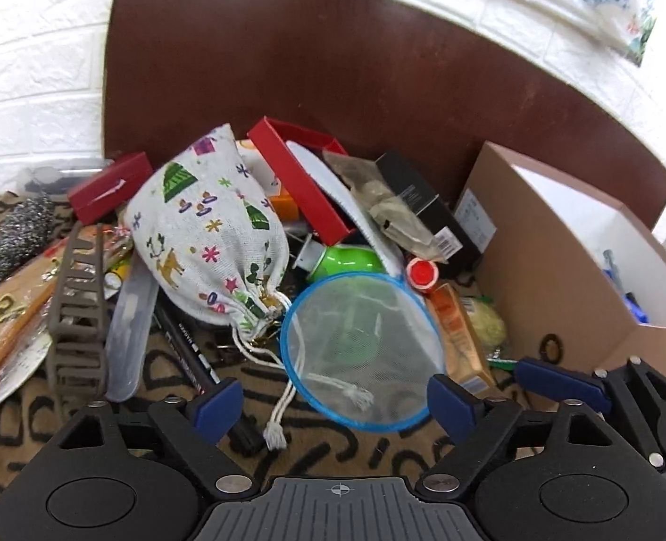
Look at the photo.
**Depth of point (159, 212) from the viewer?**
7.6 inches or so.

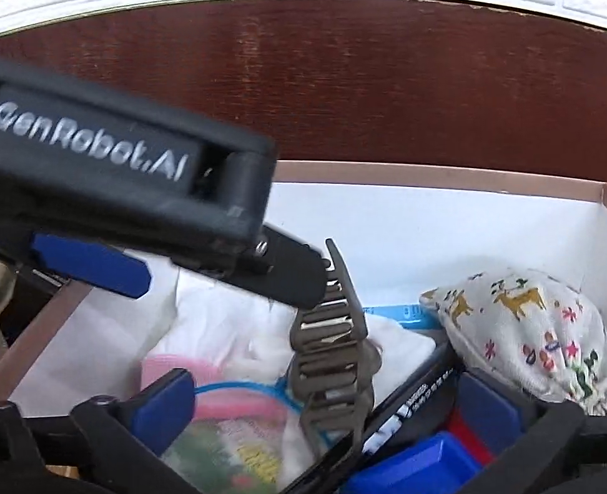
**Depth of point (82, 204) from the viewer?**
2.7 inches or so.

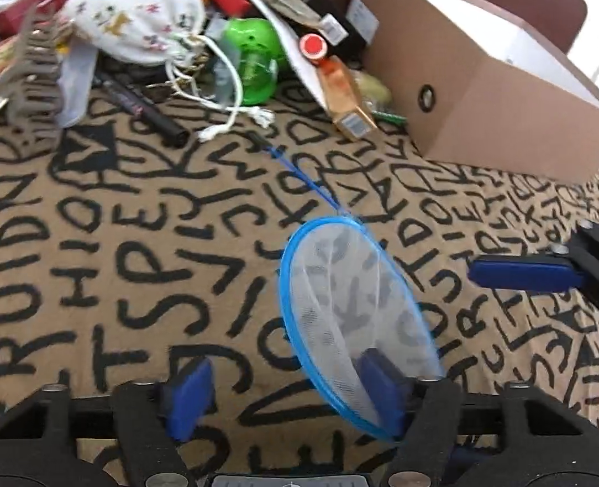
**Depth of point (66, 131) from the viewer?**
9.9 inches or so.

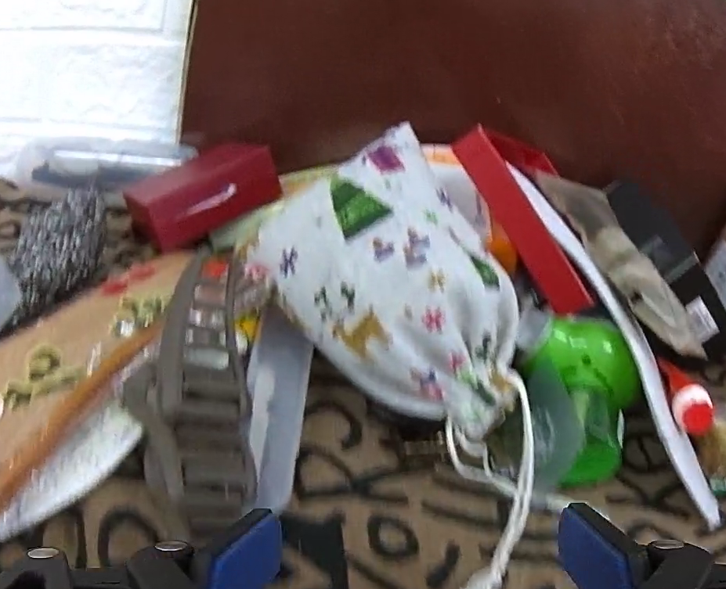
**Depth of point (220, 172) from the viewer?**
13.1 inches or so.

